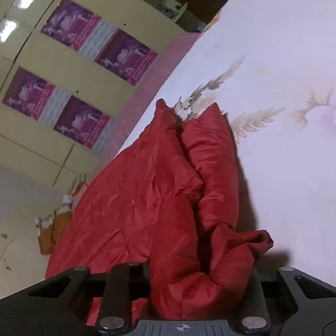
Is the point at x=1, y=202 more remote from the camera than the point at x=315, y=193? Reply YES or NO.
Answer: YES
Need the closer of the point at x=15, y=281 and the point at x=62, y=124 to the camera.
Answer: the point at x=15, y=281
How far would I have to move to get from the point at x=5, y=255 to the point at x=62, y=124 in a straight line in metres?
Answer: approximately 1.3m
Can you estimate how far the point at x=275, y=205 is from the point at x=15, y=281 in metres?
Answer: approximately 1.6m
